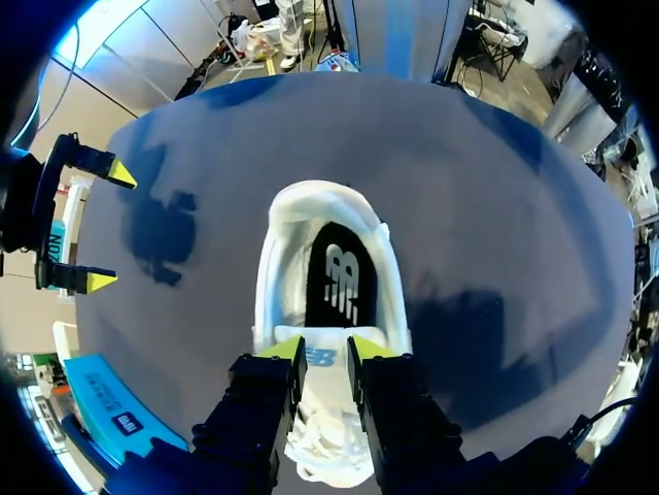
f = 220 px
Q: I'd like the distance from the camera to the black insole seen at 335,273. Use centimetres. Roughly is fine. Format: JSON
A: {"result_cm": 16}
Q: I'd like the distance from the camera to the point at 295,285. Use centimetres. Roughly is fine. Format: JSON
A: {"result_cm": 15}
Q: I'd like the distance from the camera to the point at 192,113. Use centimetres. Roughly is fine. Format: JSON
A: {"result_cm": 28}
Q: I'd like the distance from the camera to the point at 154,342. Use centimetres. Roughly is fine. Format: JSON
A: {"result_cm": 24}
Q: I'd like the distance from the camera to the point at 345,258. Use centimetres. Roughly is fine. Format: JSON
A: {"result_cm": 16}
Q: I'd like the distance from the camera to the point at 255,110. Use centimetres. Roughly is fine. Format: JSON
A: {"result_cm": 25}
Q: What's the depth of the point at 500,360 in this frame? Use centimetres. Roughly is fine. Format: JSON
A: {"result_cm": 16}
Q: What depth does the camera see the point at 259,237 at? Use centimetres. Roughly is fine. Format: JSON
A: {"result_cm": 22}
